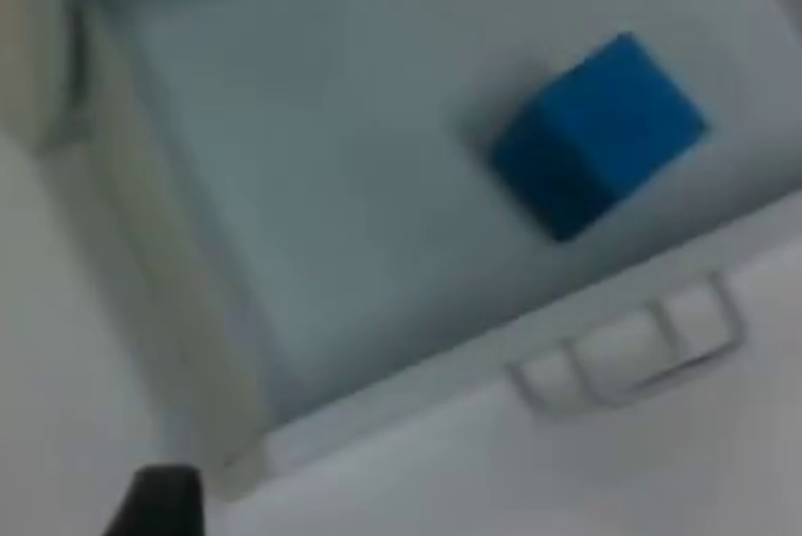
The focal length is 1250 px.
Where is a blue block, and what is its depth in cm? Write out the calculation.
Pixel: (614, 120)
Edges: (518, 196), (668, 78)
Span in the image = √((668 - 518)² + (196 - 78)²) = 191 px
True span ≈ 7.2 cm
Depth = focal length · true span / span in the image = 1250 · 7.2 / 191 = 47.1 cm
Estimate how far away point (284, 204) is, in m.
0.500
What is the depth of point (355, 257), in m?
0.492
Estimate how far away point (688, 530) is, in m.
0.451
